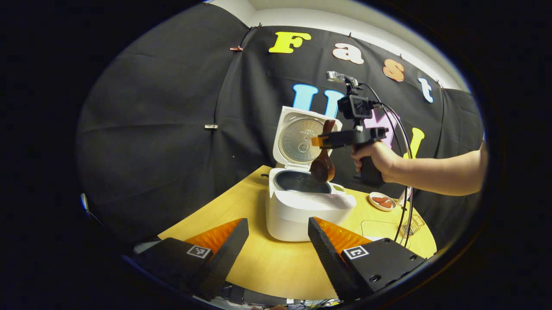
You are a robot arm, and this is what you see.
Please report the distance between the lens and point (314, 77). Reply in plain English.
74.1 cm.

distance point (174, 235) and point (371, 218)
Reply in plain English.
Close to 78.4 cm.

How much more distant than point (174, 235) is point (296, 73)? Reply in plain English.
Around 51.4 cm deeper.

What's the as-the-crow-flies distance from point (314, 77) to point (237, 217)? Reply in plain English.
Around 97.0 cm.

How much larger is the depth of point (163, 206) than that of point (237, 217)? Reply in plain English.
Approximately 18.9 cm.

